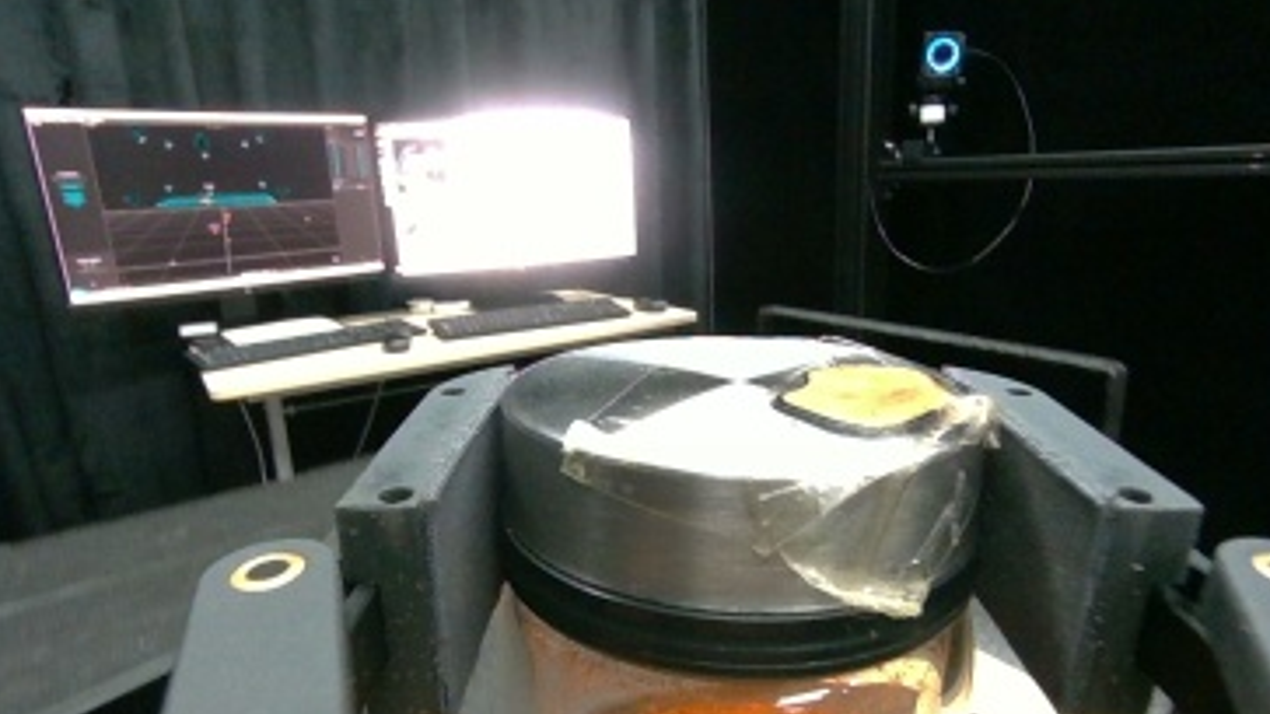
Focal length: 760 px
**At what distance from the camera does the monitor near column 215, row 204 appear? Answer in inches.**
61.9

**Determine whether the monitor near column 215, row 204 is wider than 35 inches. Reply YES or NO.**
NO

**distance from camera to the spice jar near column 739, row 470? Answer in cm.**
7.1

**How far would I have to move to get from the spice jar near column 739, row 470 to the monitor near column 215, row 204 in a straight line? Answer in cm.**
179.9

